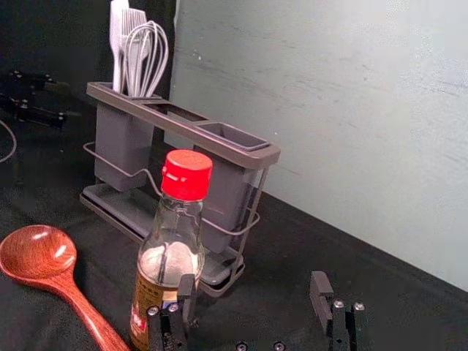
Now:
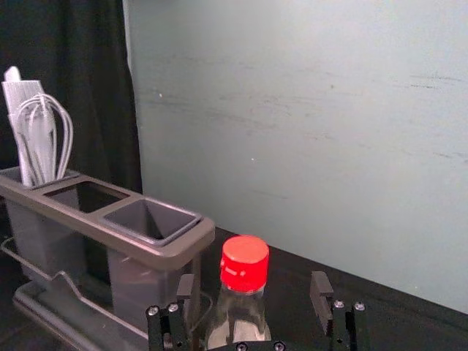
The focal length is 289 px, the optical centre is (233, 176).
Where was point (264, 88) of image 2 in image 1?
[301, 68]
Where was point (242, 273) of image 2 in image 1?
moved
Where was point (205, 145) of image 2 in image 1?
[233, 112]
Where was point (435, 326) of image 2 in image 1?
[419, 283]
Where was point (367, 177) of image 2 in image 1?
[378, 167]
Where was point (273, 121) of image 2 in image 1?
[303, 101]
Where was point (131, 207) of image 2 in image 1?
[213, 127]
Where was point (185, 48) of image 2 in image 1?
[233, 17]
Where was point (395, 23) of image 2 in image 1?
[436, 29]
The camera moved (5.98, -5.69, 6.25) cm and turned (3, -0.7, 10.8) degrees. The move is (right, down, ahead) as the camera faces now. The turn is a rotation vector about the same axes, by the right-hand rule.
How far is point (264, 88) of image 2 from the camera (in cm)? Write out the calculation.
Same point in image 1: (301, 68)
Lens distortion: small
Without the rotation = (301, 68) rotated by (-3, 0.7, -10.8) degrees = (284, 74)
Shift in x = 284 - 264 = 20 px
Pixels from centre = 284 - 233 = 51 px
Depth = (focal length × move right - pixels from centre × move ahead) / shift = (289 × 5.98 - 51 × 6.25) / 20 = (1728.22 - 318.75) / 20 = 1409.47 / 20 = 70.5 cm
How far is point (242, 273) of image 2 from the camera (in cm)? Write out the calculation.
Same point in image 1: it moved, so can't triangulate
Estimated depth ≈ 16.5 cm
